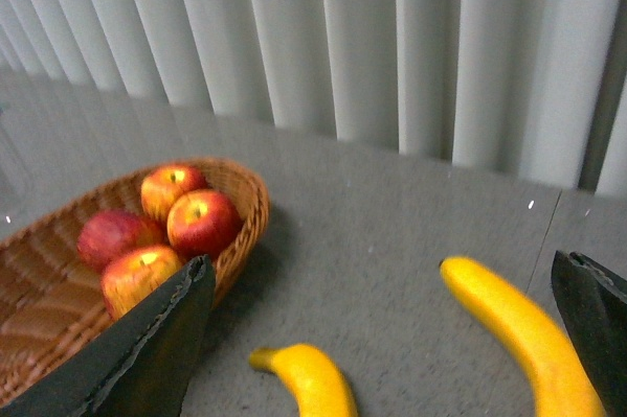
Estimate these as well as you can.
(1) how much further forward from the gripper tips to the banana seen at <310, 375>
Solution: about 107 millimeters
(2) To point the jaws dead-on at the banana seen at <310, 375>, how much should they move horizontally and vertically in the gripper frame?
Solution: left 26 millimeters; down 204 millimeters
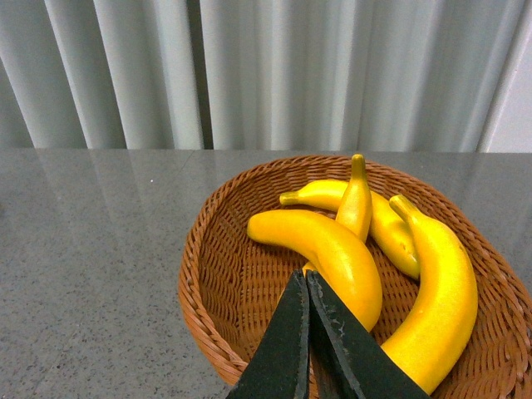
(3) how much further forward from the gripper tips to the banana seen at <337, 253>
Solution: about 121 millimeters
